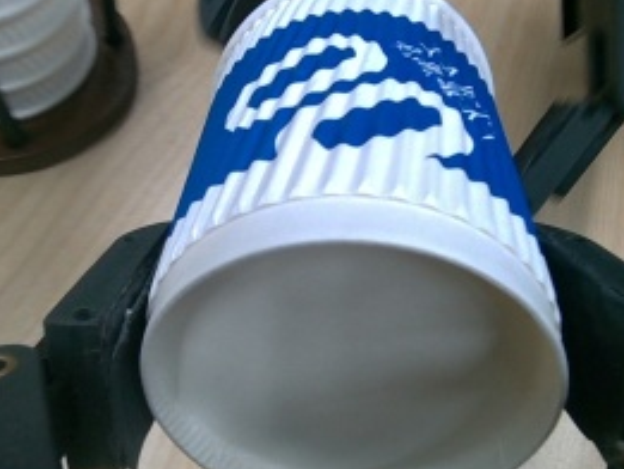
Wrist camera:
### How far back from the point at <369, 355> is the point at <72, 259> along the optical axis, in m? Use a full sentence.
From the viewpoint, the point at <72, 259> is farther than the point at <369, 355> by approximately 0.114 metres.

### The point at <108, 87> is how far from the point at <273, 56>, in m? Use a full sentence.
A string stretched from the point at <273, 56> to the point at <108, 87> would measure 0.150 metres.

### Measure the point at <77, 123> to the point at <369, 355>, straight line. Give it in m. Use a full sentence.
The segment joining the point at <77, 123> and the point at <369, 355> has a length of 0.174 metres.

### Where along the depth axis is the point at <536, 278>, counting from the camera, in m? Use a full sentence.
In camera coordinates, the point at <536, 278> has a depth of 0.066 metres.

